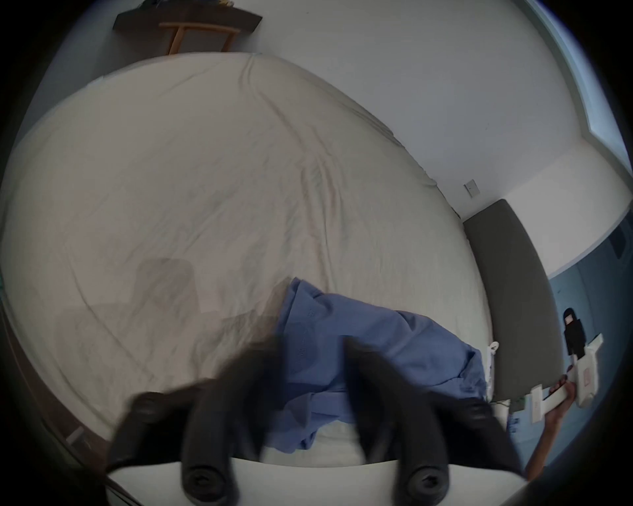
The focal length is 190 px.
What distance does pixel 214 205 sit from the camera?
0.498ft

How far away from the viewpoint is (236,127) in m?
0.21

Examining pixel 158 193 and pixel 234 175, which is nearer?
pixel 158 193

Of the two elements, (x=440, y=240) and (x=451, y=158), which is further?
(x=451, y=158)

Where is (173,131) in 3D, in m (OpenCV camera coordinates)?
(-0.172, -0.147, 0.150)

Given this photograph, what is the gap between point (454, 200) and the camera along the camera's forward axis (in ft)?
4.27

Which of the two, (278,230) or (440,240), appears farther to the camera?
(440,240)

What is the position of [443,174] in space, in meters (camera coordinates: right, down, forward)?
(0.985, -0.621, 1.162)

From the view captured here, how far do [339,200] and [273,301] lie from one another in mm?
186

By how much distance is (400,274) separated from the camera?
293 mm

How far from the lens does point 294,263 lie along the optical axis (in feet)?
0.59

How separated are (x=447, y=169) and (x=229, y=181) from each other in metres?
1.55

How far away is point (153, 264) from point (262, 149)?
197 millimetres

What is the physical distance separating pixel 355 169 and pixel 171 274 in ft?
1.22

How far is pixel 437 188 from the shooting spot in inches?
45.93

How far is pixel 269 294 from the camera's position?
0.15 metres

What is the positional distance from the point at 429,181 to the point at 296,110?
3.462 ft

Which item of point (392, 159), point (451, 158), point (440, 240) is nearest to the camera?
point (440, 240)

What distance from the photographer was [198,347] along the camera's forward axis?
10.1cm

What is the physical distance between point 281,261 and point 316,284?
43 millimetres

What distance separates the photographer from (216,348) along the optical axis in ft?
0.35

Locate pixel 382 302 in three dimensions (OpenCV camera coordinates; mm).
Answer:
(87, 64, 235)

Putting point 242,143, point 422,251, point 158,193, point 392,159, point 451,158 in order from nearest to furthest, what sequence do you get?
point 158,193 < point 242,143 < point 422,251 < point 392,159 < point 451,158
